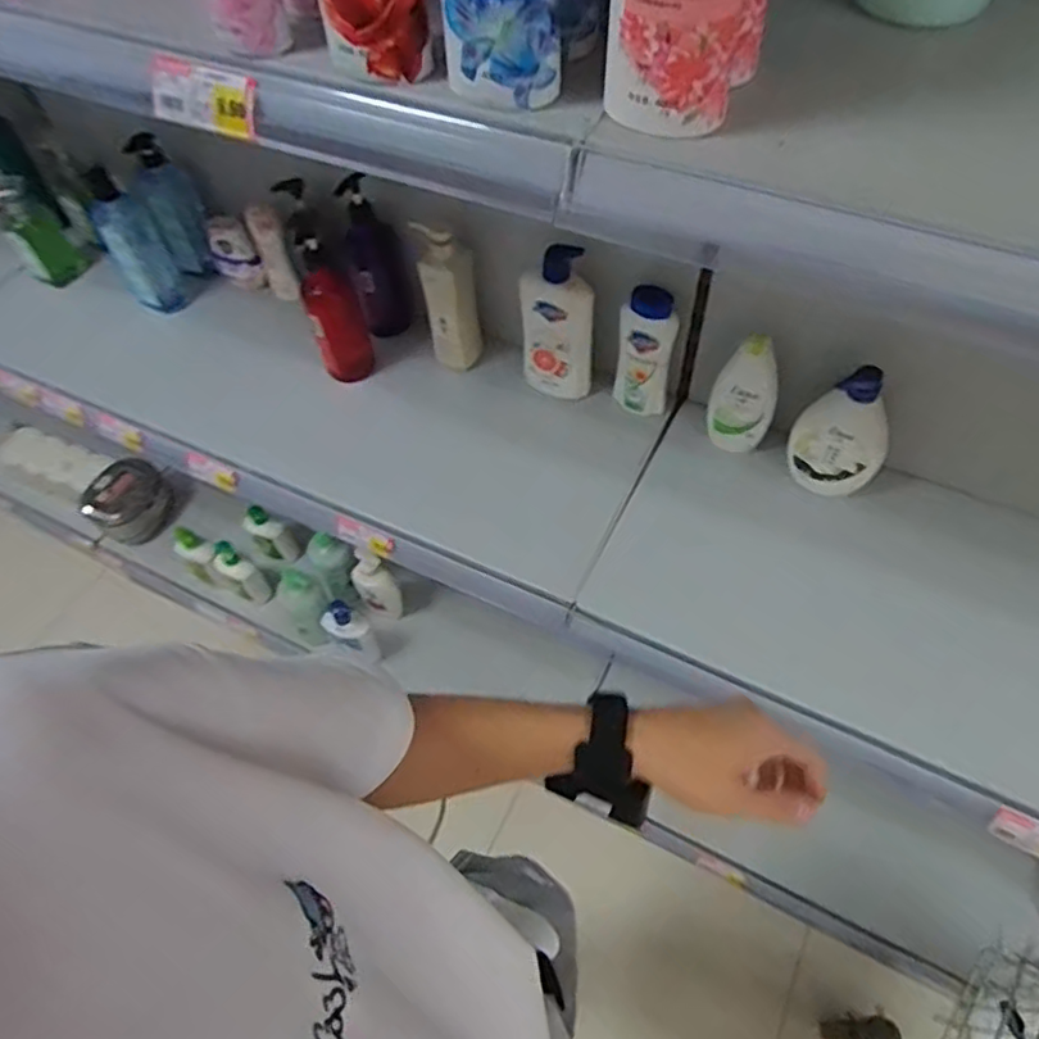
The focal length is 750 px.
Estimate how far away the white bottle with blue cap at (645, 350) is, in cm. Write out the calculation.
Opposite edges: (654, 284), (641, 416)
True span: about 18.1 cm
Span in pixels = sqrt((654 - 641)^2 + (416 - 284)^2) = 133 px
Distance = focal length * true span / span in pixels = 750 * 18.1 / 133 = 102.1 cm
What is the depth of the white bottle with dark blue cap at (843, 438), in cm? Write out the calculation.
Opposite edges: (851, 373), (850, 495)
True span: about 15.0 cm
Span in pixels = sqrt((851 - 850)^2 + (495 - 373)^2) = 122 px
Distance = focal length * true span / span in pixels = 750 * 15.0 / 122 = 92.2 cm
